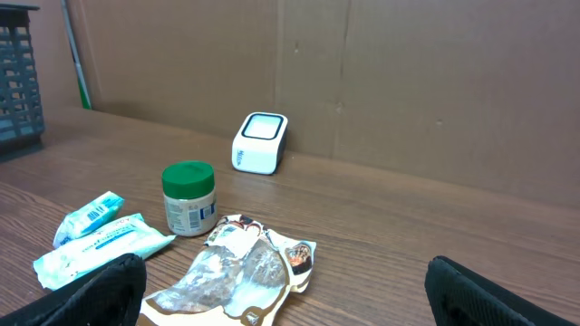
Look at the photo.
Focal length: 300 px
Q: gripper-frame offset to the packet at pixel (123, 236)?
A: 194mm left, 152mm down, 203mm forward
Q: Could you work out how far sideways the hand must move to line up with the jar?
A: 127mm left
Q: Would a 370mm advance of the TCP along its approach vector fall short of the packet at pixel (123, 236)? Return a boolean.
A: False
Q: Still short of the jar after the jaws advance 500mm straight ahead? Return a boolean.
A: False
